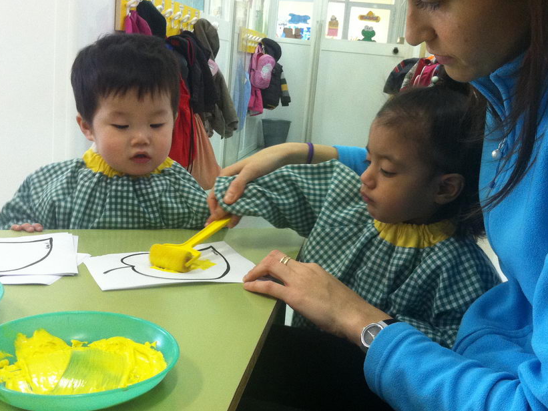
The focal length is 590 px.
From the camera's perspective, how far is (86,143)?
88.1 inches

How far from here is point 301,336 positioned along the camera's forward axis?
1.09 meters

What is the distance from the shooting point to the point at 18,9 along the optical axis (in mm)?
2115

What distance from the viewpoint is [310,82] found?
5.72m

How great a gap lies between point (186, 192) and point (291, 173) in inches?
11.1

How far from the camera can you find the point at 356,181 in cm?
121

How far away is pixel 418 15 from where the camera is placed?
27.1 inches

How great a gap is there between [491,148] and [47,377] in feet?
2.24

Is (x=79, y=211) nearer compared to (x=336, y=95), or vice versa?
(x=79, y=211)

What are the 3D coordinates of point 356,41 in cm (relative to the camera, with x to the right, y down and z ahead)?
(76, -153, 552)

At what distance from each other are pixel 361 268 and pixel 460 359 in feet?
1.50

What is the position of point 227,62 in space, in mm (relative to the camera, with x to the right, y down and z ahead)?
(-322, -988, 4109)

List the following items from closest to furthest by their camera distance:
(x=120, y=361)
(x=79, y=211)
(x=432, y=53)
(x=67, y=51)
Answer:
(x=120, y=361) → (x=432, y=53) → (x=79, y=211) → (x=67, y=51)

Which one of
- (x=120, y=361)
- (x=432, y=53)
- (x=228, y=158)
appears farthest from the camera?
(x=228, y=158)

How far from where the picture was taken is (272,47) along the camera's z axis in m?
5.14

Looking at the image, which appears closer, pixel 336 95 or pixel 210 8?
pixel 210 8

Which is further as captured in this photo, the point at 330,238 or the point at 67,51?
the point at 67,51

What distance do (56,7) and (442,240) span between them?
1644mm

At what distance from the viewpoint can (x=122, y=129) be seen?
131 cm

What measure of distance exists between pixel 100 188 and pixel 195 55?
145 cm

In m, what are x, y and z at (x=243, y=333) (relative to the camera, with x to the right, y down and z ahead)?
(-0.04, 0.16, 0.73)

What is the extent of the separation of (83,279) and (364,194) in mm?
532

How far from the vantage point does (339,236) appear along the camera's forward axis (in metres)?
1.16
